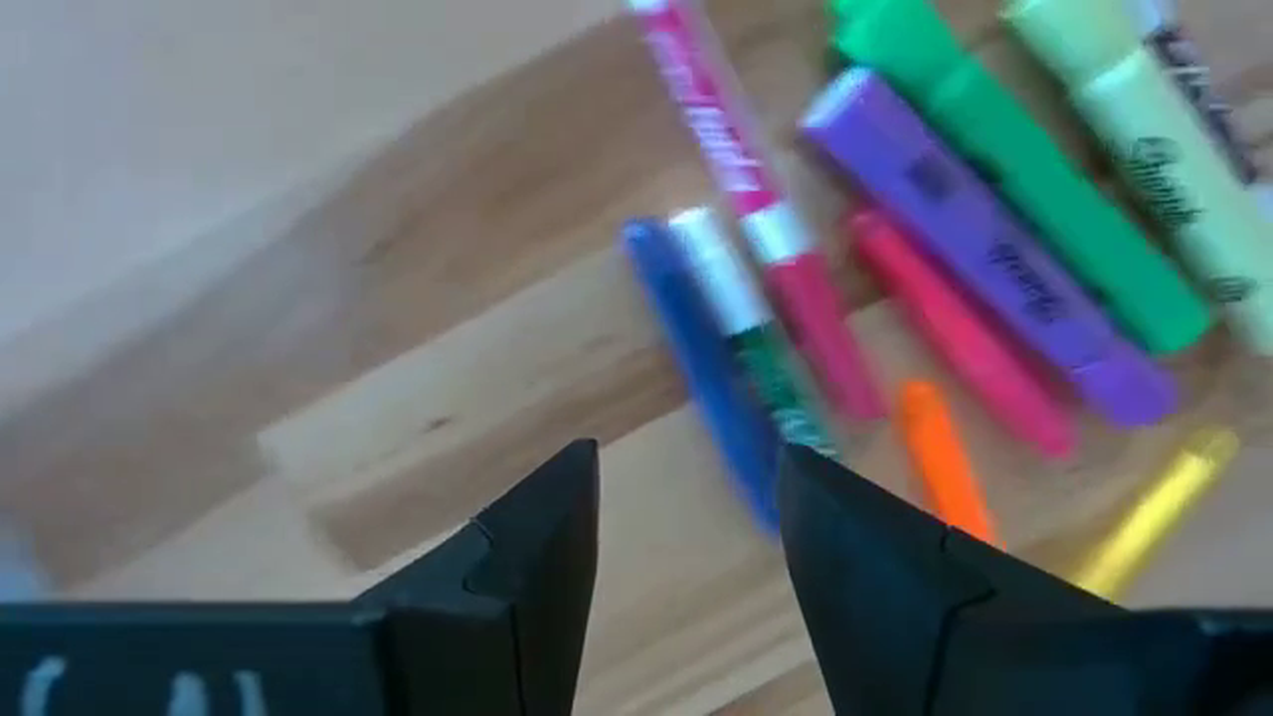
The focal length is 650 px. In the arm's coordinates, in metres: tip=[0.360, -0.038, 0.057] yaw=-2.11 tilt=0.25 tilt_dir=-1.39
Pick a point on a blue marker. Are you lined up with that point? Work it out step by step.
Blue marker: pixel (740, 428)
Going straight down, the gripper lands at: (641, 402)
Offset right in the picture ~ 0.023 m
Offset up in the picture ~ -0.006 m
Picture right, in the arm's axes = (cos(yaw), sin(yaw)) = (cos(-2.11), sin(-2.11)) = (-0.513, -0.858)
Picture up, in the arm's axes = (-sin(yaw), cos(yaw)) = (0.858, -0.513)
Move = offset right * picture right + offset up * picture up = 0.023 * (-0.513, -0.858) + (-0.006) * (0.858, -0.513) = (-0.017, -0.017) m
Target = tip + move = (0.360, -0.038) + (-0.017, -0.017) = (0.343, -0.055) m
Distance to move = sqrt((-0.017)**2 + (-0.017)**2) = 0.024 m
Lined up (within 0.02 m)? 0.024 >= 0.02, so no
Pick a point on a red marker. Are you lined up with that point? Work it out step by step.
Red marker: pixel (679, 38)
Going straight down, the gripper lands at: (641, 402)
Offset right in the picture ~ 0.006 m
Offset up in the picture ~ 0.083 m
Picture right, in the arm's axes = (cos(yaw), sin(yaw)) = (cos(-2.11), sin(-2.11)) = (-0.513, -0.858)
Picture up, in the arm's axes = (-sin(yaw), cos(yaw)) = (0.858, -0.513)
Move = offset right * picture right + offset up * picture up = 0.006 * (-0.513, -0.858) + 0.083 * (0.858, -0.513) = (0.068, -0.048) m
Target = tip + move = (0.360, -0.038) + (0.068, -0.048) = (0.428, -0.086) m
Distance to move = sqrt(0.068**2 + (-0.048)**2) = 0.083 m
Lined up (within 0.02 m)? 0.083 >= 0.02, so no
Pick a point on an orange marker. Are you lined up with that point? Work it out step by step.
Orange marker: pixel (939, 456)
Going straight down, the gripper lands at: (641, 402)
Offset right in the picture ~ 0.077 m
Offset up in the picture ~ -0.016 m
Picture right, in the arm's axes = (cos(yaw), sin(yaw)) = (cos(-2.11), sin(-2.11)) = (-0.513, -0.858)
Picture up, in the arm's axes = (-sin(yaw), cos(yaw)) = (0.858, -0.513)
Move = offset right * picture right + offset up * picture up = 0.077 * (-0.513, -0.858) + (-0.016) * (0.858, -0.513) = (-0.053, -0.058) m
Target = tip + move = (0.360, -0.038) + (-0.053, -0.058) = (0.307, -0.096) m
Distance to move = sqrt((-0.053)**2 + (-0.058)**2) = 0.079 m
Lined up (within 0.02 m)? 0.079 >= 0.02, so no
